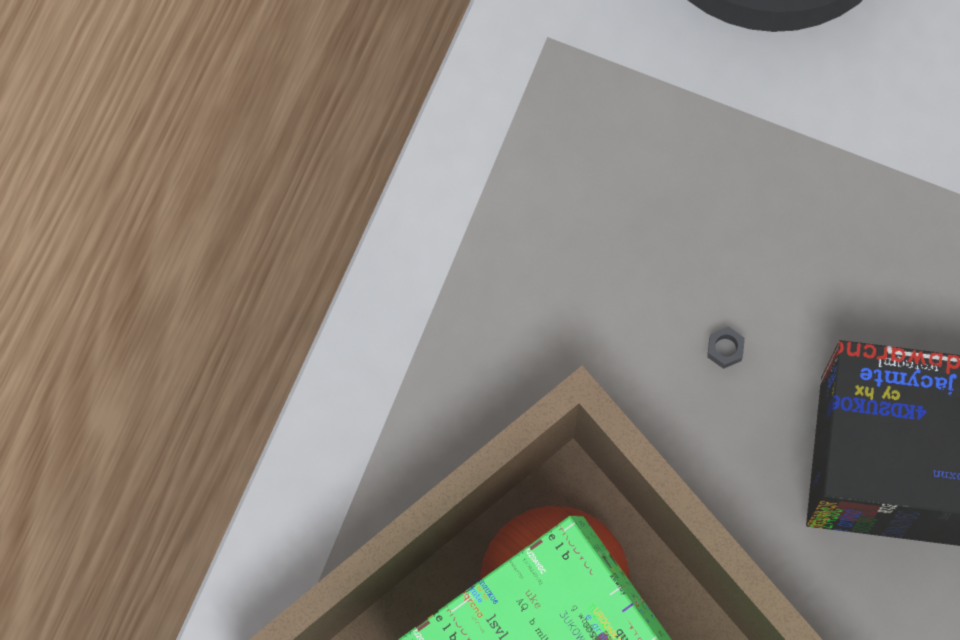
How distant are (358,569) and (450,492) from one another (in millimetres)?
52

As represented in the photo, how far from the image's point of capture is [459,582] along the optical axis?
1375mm

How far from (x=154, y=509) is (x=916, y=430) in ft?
3.082

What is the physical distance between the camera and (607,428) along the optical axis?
51.95 inches

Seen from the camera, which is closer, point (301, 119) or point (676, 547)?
point (676, 547)

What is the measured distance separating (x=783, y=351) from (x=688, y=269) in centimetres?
5.9

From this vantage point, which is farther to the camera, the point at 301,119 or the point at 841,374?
the point at 301,119

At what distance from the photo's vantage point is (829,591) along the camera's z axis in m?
1.378

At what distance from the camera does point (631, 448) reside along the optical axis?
4.322 feet

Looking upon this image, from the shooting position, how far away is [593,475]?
1.388 m

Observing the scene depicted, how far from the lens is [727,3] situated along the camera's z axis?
1.420 m

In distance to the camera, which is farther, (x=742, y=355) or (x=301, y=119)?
(x=301, y=119)

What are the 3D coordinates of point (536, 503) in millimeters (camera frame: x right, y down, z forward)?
(26, 84, 1384)

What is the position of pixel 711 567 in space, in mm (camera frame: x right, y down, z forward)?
(102, 109, 1325)

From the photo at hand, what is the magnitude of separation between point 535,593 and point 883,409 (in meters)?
0.210

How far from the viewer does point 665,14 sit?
1448mm

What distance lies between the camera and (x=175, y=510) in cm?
215.6
